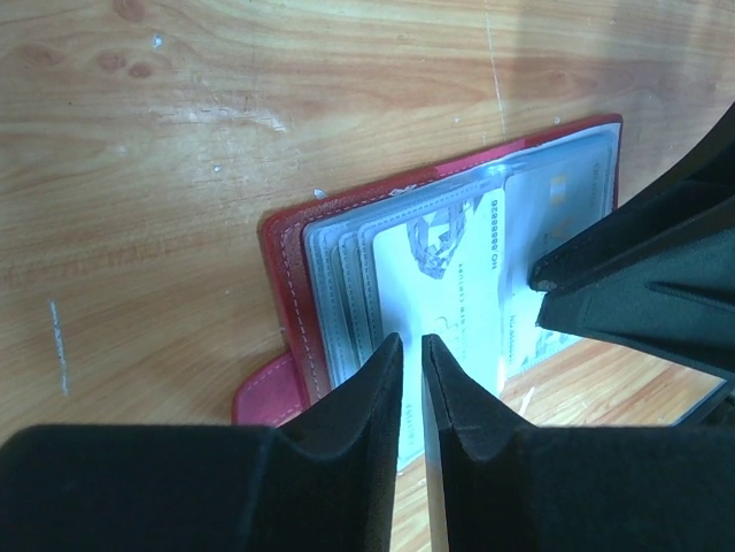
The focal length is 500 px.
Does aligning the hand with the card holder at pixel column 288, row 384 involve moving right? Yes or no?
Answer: No.
